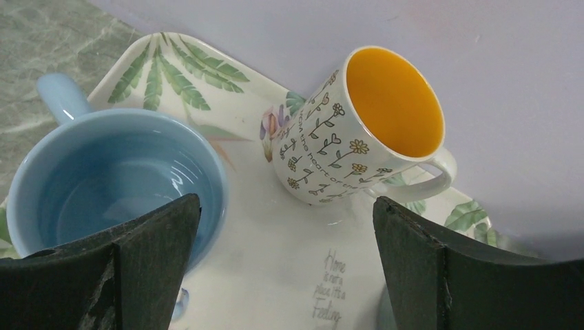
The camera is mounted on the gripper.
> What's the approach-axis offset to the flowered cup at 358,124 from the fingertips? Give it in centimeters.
About 4.7cm
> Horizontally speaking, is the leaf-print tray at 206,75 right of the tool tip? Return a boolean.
False
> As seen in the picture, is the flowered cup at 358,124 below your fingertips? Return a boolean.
False
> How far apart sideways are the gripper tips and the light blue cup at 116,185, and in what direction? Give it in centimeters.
Left: 12.1cm
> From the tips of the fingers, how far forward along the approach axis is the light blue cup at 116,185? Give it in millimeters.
About 40mm
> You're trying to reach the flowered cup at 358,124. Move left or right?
Right
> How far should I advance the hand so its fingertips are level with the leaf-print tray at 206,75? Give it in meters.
About 0.159m
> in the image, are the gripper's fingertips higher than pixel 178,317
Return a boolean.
True
